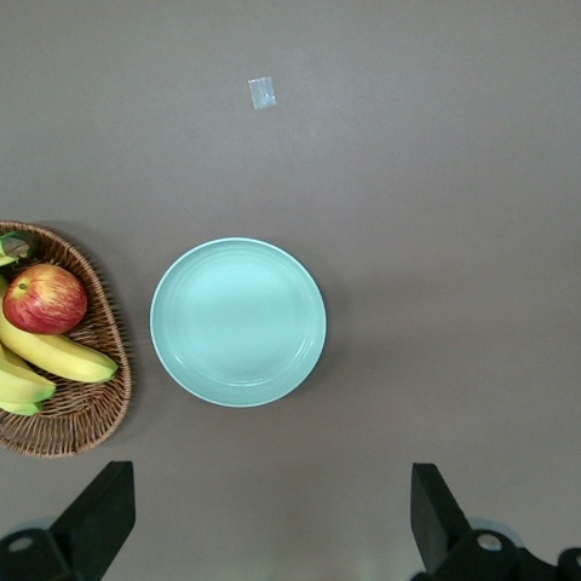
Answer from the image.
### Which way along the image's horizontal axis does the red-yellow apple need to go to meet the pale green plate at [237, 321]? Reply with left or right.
right

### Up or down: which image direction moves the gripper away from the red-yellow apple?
down

